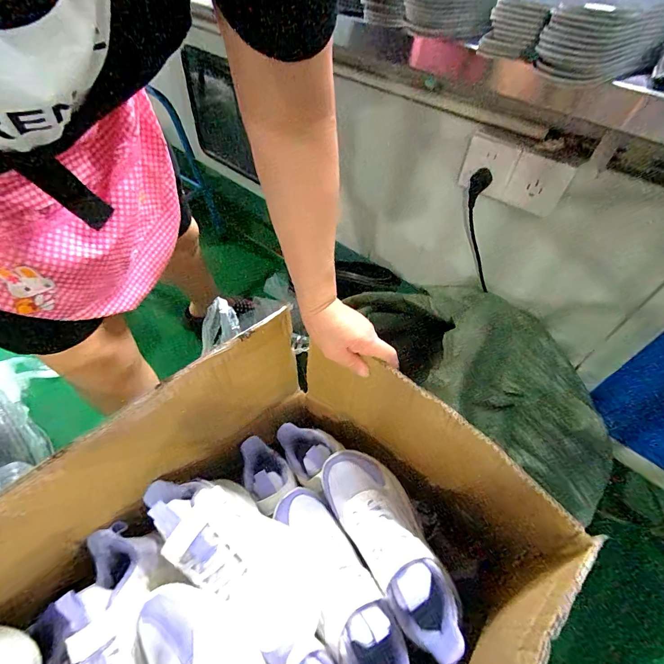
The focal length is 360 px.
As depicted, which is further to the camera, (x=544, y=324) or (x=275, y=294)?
(x=275, y=294)

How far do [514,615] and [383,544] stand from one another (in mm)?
130

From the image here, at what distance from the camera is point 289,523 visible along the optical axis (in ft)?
1.392

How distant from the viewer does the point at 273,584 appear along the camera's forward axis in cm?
35.3

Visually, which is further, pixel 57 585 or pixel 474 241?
pixel 474 241

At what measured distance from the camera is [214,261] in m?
0.935

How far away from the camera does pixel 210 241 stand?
0.934m

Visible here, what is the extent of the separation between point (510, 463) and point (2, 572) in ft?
1.606

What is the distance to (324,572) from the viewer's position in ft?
1.245

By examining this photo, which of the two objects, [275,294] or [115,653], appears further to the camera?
[275,294]

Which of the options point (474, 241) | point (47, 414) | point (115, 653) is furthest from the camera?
point (47, 414)

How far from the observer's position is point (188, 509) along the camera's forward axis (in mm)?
379

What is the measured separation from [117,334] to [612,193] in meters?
0.777

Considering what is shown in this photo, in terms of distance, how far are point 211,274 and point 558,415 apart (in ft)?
2.801

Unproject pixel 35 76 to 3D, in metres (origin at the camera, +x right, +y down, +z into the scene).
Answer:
(-0.126, -0.108, 0.151)

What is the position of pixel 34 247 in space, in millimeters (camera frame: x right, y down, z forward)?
(-299, -85, 358)

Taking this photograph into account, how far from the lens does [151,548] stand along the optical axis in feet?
1.356

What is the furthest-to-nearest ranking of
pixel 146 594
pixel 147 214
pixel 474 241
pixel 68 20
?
1. pixel 474 241
2. pixel 147 214
3. pixel 146 594
4. pixel 68 20

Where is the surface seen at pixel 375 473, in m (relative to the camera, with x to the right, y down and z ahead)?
(0.056, 0.181, 0.454)

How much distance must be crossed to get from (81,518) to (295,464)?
261mm

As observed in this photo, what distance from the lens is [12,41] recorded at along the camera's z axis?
0.469ft

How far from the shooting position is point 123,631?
333mm

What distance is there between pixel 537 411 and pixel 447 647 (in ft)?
1.594
